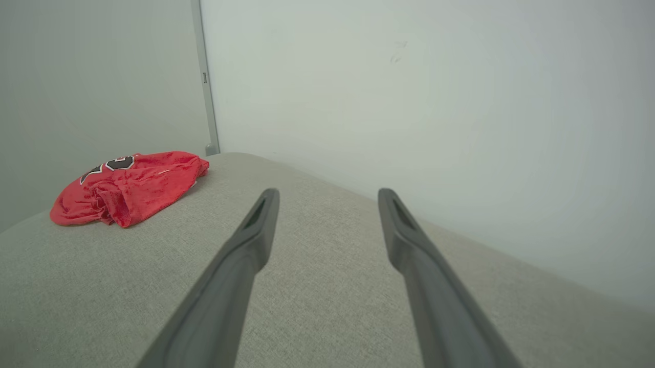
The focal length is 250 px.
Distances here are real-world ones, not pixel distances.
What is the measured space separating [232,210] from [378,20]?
48.0cm

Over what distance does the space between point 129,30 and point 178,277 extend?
798mm

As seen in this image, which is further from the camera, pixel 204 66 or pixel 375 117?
pixel 204 66

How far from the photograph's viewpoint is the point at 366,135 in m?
0.621

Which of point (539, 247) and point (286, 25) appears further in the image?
point (286, 25)

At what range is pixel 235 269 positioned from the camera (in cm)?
7.1

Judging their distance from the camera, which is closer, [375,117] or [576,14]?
[576,14]

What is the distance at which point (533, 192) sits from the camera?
0.451m

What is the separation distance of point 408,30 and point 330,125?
0.283 meters

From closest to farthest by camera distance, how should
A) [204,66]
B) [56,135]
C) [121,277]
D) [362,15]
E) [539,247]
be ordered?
[121,277] < [539,247] < [362,15] < [56,135] < [204,66]

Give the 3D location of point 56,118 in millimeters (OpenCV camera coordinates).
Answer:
(-719, -164, 625)

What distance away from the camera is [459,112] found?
0.484 metres

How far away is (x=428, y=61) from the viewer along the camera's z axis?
488mm

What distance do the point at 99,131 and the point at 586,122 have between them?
1.139 m

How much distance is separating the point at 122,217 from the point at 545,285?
0.602 meters

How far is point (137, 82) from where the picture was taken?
2.480 ft

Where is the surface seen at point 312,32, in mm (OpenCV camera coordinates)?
(-34, -369, 618)

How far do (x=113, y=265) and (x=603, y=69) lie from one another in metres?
0.733

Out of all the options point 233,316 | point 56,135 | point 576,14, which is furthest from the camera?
point 56,135

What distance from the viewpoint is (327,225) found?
1.285 ft

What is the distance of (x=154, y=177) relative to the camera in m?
0.438

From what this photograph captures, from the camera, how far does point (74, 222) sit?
1.180 feet

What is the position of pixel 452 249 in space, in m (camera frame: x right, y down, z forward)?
(0.186, 0.102, 0.367)
